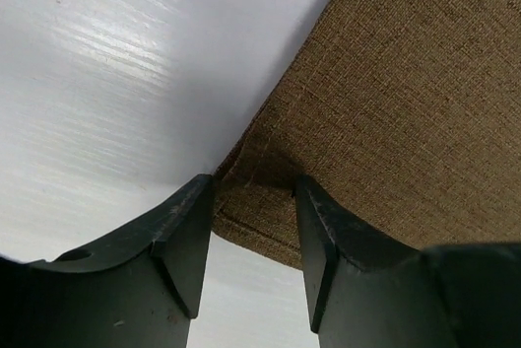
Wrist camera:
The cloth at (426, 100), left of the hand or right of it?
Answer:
Hmm, right.
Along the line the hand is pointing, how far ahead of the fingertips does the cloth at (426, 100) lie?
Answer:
It's 0.017 metres.
